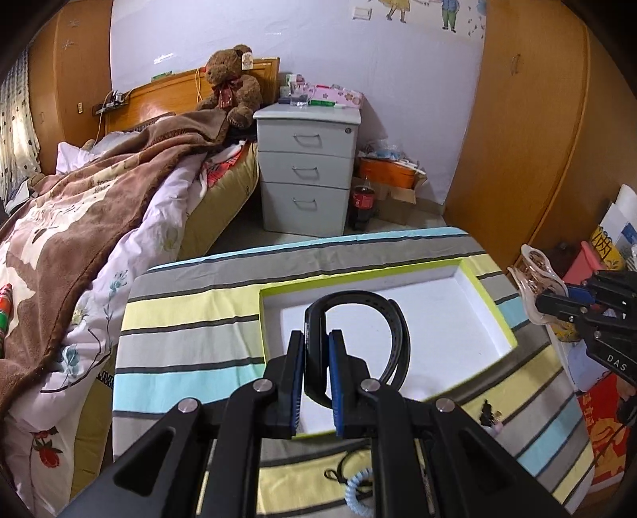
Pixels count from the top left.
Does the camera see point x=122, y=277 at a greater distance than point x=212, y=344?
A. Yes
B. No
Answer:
A. Yes
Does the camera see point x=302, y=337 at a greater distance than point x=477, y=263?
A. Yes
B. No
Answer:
B. No
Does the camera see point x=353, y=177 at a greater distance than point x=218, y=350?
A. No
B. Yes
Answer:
B. Yes
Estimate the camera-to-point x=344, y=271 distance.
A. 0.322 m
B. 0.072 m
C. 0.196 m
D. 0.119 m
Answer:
A. 0.322 m
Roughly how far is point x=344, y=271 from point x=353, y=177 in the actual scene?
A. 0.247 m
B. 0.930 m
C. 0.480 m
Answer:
B. 0.930 m
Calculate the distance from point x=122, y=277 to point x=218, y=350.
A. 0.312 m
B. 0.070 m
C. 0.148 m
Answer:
A. 0.312 m
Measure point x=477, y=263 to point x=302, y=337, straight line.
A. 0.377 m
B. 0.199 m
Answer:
A. 0.377 m
